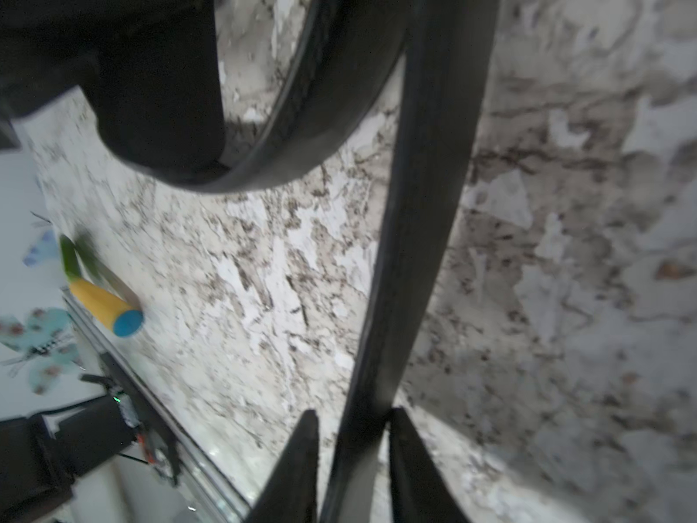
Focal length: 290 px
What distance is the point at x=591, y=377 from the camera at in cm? About 7.2 cm.
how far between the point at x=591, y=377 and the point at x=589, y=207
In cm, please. About 3.9 cm.
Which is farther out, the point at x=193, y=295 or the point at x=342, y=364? The point at x=193, y=295.
